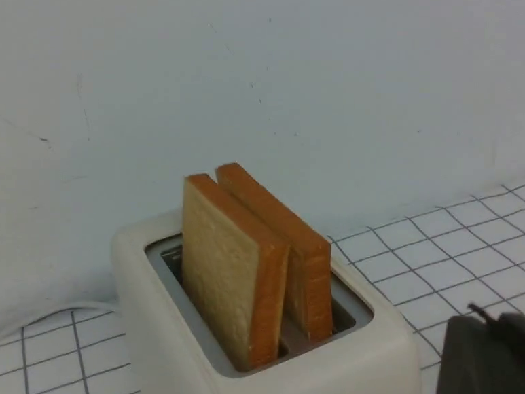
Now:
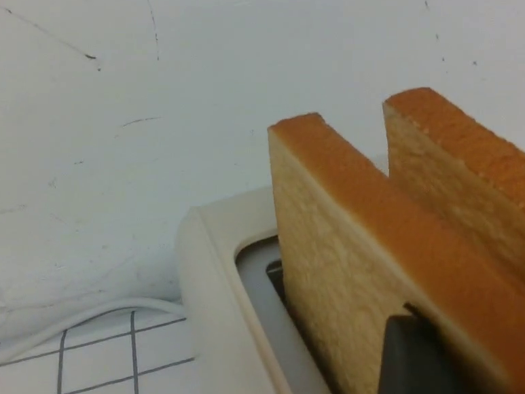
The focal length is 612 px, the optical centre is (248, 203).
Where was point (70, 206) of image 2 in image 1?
[27, 237]
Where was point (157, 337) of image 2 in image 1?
[92, 325]
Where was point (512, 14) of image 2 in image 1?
[310, 104]
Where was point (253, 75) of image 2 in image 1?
[150, 146]
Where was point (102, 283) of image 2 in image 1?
[49, 292]
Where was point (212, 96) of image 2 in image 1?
[124, 160]
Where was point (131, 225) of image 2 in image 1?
[70, 249]
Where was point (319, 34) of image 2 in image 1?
[191, 120]
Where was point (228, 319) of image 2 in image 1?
[143, 277]
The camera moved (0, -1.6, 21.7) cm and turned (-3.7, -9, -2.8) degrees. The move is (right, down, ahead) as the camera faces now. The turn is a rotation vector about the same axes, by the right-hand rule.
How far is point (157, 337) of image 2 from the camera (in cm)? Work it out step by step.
Same point in image 1: (92, 325)
Lens distortion: small
Corrected for the turn = (92, 325) rotated by (3.7, 9, 2.8) degrees = (188, 276)
Parallax in y = 276 - 337 = -61 px
Pixels from centre = 276 - 203 = 73 px
Depth = (focal length × move down - pixels from centre × move ahead) / parallax = (612 × (-1.6) - 73 × 21.7) / (-61) = (-979.2 - 1584.1) / (-61) = -2563.3 / (-61) = 42.0 cm
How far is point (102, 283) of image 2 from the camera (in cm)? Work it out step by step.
Same point in image 1: (49, 292)
Lens distortion: small
Corrected for the turn = (49, 292) rotated by (3.7, 9, 2.8) degrees = (149, 242)
Parallax in x = 149 - 102 = 47 px
Pixels from centre = 149 - 248 = -99 px
Depth = (focal length × move right - pixels from centre × move ahead) / parallax = (612 × 0 - (-99) × 21.7) / 47 = (0 - (-2148.3)) / 47 = 2148.3 / 47 = 45.7 cm
